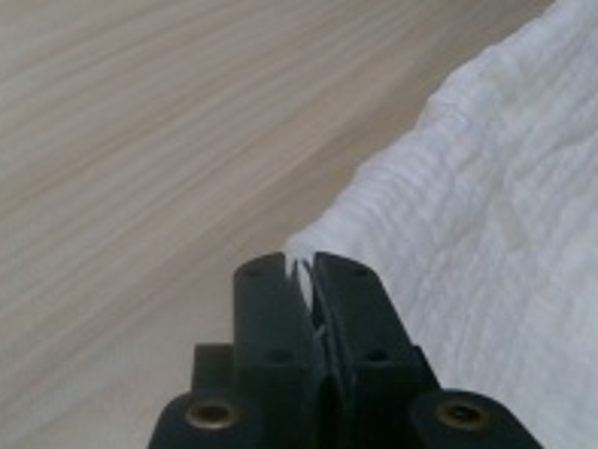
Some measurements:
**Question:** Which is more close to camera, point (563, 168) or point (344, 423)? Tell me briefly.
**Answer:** Going with point (344, 423).

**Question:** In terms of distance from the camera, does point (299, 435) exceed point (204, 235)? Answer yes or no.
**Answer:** no

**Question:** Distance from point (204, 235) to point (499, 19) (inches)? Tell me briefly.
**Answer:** About 8.6 inches.

